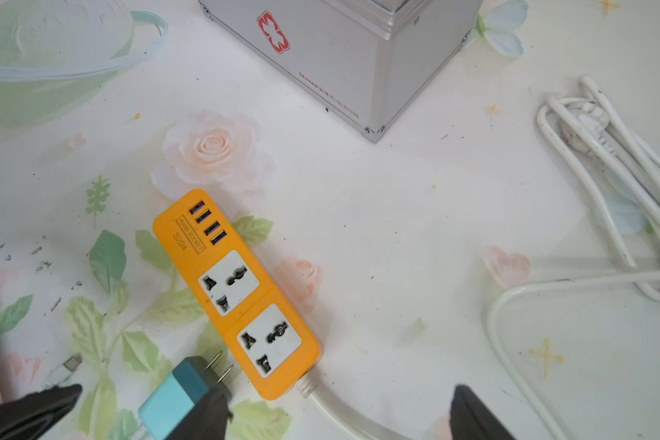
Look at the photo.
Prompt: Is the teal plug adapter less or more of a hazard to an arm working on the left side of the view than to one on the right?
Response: more

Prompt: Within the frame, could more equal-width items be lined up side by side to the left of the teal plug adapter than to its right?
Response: no

